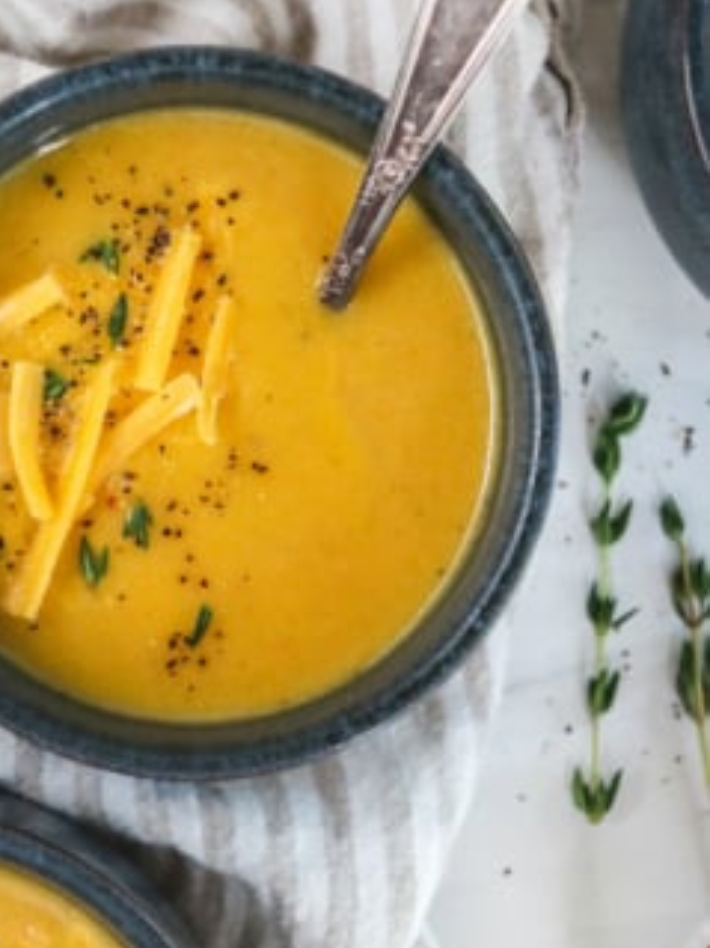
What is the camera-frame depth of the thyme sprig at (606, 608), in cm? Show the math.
Opposite edges: (623, 391), (595, 825)
True size across the line of sight ≈ 8.7 cm
Size in the image = sqrt((623 - 595)^2 + (825 - 391)^2) = 435 px
Focal length ≈ 3050 px
Distance = focal length * true size / size in the image = 3050 * 8.7 / 435 = 61.0 cm
